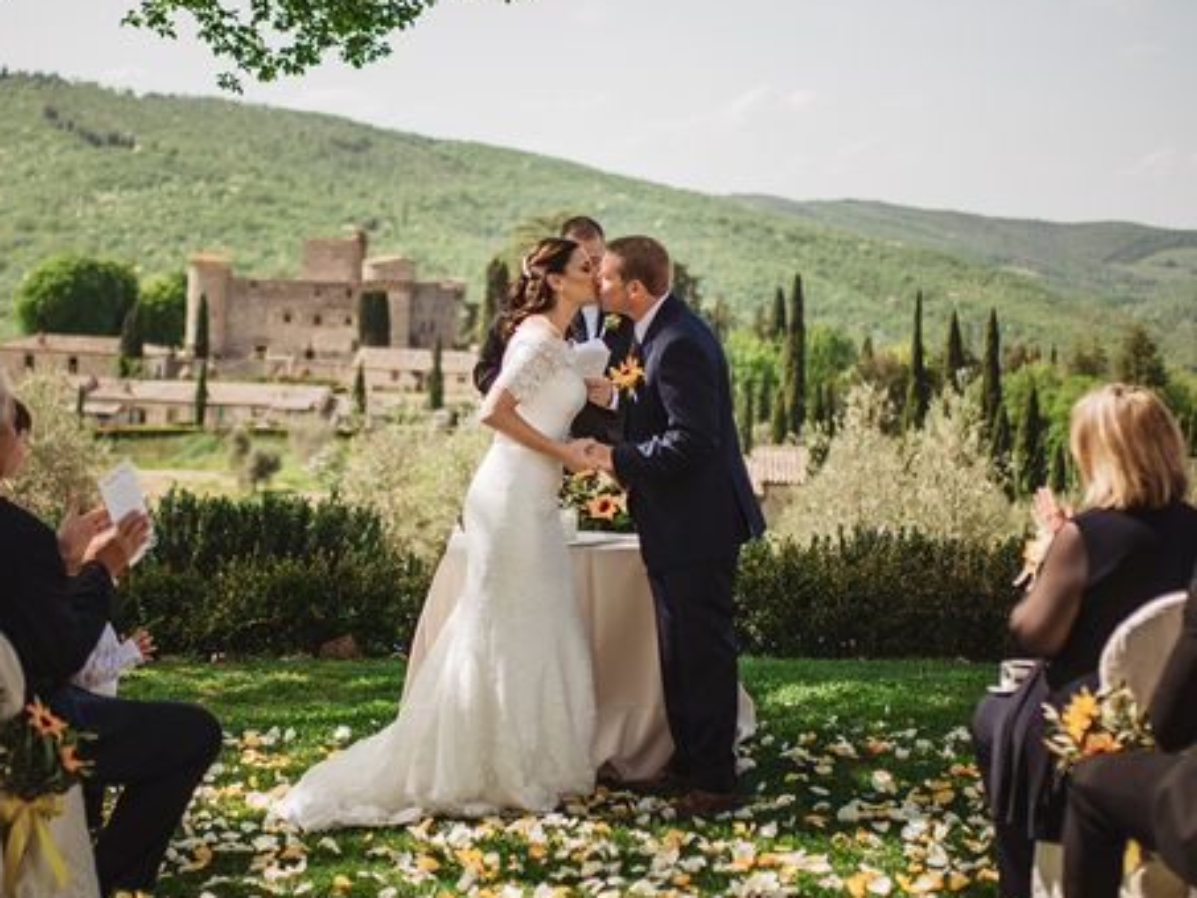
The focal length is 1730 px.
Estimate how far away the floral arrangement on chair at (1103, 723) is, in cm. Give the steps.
Opposite edges: (1045, 744), (1145, 711)
Physical size ≈ 28.9 cm
Apparent size = √((1145 − 1045)² + (744 − 711)²) = 105 px
Distance from the camera = focal length × physical size ÷ apparent size = 1730 × 28.9 ÷ 105 = 476.2 cm
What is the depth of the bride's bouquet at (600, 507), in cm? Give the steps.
Opposite edges: (562, 503), (628, 503)
Physical size ≈ 32.5 cm
Apparent size = 628 − 562 = 66 px
Distance from the camera = focal length × physical size ÷ apparent size = 1730 × 32.5 ÷ 66 = 851.9 cm
